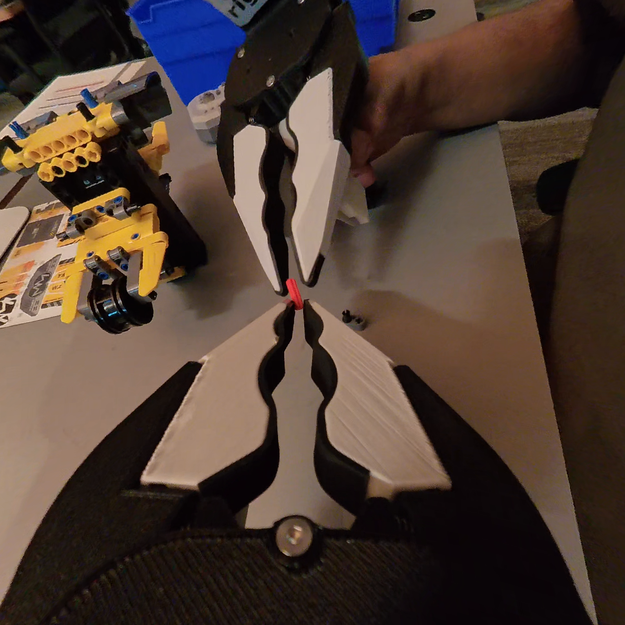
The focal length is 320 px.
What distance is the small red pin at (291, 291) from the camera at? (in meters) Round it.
0.15

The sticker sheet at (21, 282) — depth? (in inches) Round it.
13

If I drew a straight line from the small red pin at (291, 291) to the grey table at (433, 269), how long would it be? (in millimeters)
126

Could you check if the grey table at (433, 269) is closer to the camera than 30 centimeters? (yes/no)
yes

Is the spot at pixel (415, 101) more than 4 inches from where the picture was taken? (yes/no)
yes

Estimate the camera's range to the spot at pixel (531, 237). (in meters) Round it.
0.25

